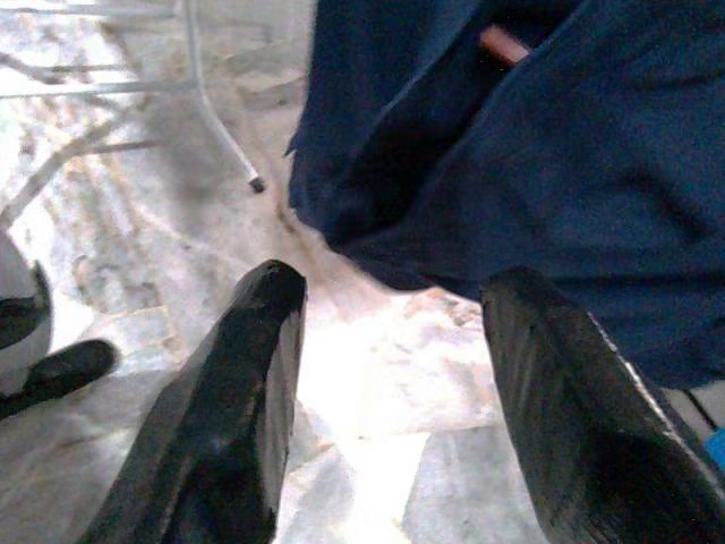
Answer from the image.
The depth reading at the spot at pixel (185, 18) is 84.1cm.
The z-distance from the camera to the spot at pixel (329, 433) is 82.7cm.
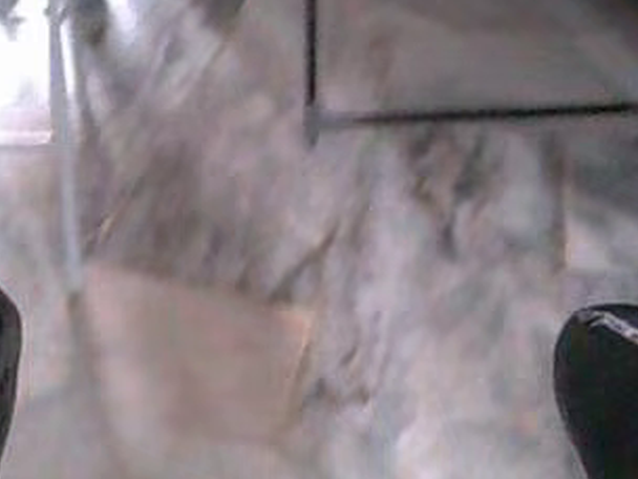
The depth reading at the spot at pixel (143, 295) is 103.3cm.
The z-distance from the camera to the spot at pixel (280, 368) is 97.3cm.
